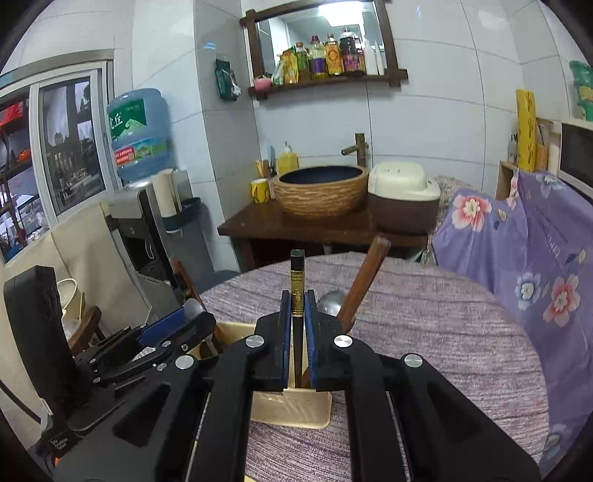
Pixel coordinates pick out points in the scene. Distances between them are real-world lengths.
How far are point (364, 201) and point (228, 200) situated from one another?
57.7cm

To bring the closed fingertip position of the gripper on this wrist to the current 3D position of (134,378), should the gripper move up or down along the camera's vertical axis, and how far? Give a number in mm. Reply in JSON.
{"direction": "down", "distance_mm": 42}

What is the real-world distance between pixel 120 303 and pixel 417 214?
4.446 ft

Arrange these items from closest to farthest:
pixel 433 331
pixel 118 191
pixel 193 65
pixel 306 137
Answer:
pixel 433 331, pixel 193 65, pixel 118 191, pixel 306 137

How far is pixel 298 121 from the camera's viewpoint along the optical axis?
1.036 metres

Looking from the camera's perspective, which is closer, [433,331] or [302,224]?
[433,331]

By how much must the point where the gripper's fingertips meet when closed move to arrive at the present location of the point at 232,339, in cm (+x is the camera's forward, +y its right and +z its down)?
(10.9, -7.6, 7.9)

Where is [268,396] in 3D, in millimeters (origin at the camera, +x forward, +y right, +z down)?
(174, -27, 147)

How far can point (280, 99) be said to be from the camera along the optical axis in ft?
3.290

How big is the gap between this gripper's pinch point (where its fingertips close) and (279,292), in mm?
378

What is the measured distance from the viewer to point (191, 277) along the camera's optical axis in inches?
38.74

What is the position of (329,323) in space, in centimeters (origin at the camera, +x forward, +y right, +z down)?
(9.5, 1.4, 3.7)

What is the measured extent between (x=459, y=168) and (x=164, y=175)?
127.7 cm

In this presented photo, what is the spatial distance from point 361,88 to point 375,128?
21.0 cm

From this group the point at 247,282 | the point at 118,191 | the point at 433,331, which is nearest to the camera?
the point at 433,331

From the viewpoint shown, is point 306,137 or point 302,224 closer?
point 302,224

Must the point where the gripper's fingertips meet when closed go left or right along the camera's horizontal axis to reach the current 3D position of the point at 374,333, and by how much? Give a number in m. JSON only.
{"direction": "right", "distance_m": 0.135}

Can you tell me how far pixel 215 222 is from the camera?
3.226ft

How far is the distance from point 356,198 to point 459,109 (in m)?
0.710

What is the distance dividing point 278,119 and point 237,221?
57.3 cm

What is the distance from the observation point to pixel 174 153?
880 millimetres

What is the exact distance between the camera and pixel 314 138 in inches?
41.47

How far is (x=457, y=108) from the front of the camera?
727 millimetres

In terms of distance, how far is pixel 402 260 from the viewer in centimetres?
52.7

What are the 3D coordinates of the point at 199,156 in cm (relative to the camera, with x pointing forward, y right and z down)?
(84.6, -40.6, -34.6)

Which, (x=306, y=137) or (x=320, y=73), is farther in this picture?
(x=306, y=137)

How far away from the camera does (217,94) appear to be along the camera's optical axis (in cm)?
79.9
